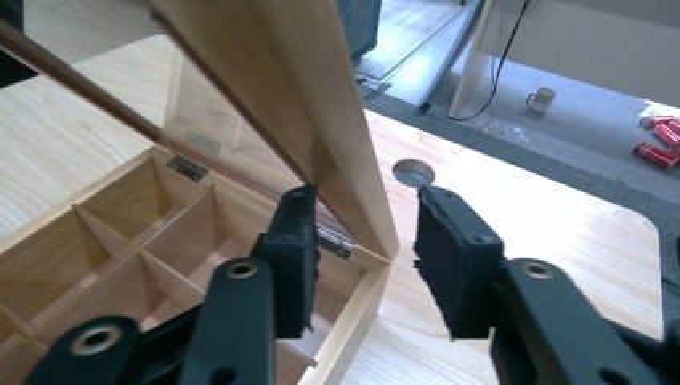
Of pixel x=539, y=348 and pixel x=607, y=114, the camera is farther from pixel x=607, y=114.
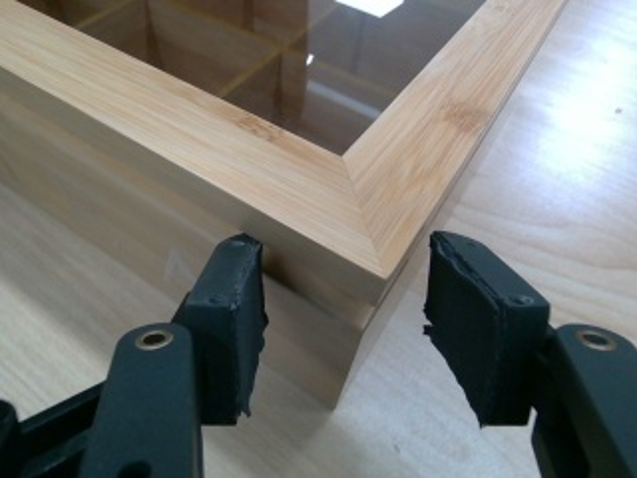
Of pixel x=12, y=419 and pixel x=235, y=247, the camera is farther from pixel x=235, y=247.
